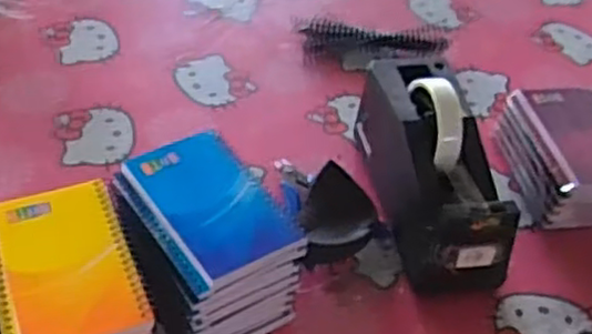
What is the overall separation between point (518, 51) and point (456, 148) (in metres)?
0.34

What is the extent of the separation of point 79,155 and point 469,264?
1.168 feet

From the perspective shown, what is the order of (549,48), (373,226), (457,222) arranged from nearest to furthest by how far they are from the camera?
(457,222), (373,226), (549,48)

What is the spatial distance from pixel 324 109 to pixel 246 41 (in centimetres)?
13.4

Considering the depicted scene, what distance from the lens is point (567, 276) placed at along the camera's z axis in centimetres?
66.9

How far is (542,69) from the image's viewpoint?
0.89 meters

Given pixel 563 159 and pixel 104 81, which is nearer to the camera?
pixel 563 159

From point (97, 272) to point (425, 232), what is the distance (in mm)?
262

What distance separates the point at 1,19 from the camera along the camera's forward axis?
84.1cm

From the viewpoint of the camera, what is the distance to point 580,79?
0.88m

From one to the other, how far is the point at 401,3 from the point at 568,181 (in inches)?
14.17

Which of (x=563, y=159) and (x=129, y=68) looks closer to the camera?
(x=563, y=159)

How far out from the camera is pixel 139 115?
74.8cm

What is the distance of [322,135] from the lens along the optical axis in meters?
0.76

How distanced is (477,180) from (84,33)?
45.4 centimetres

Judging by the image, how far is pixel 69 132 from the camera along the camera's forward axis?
722mm

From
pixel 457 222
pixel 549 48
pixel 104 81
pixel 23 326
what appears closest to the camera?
pixel 23 326

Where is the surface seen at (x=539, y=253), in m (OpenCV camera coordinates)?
(0.211, 0.075, 0.682)

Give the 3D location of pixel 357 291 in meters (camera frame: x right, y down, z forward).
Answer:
(0.049, 0.099, 0.620)

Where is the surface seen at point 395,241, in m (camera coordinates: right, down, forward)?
(0.085, 0.064, 0.667)

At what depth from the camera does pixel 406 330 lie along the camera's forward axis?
1.980 ft

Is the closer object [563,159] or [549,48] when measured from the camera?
[563,159]

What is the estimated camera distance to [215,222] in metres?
0.55
